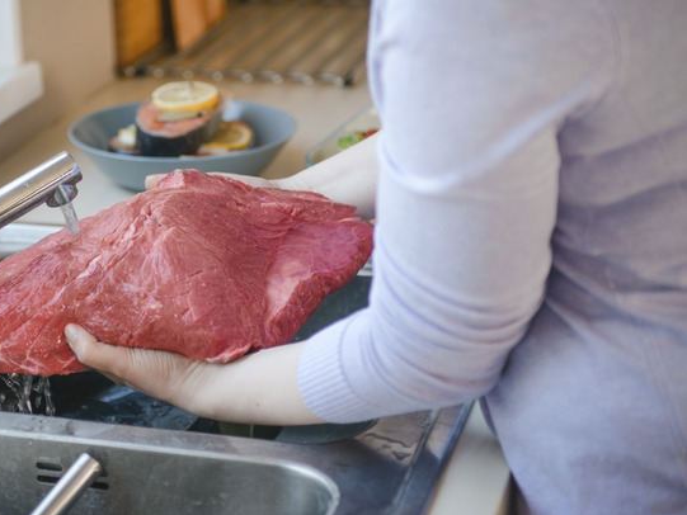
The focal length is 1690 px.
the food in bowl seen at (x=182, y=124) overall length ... 0.14 m
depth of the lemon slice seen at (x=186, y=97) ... 1.69 m
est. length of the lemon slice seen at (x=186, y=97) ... 0.07 m
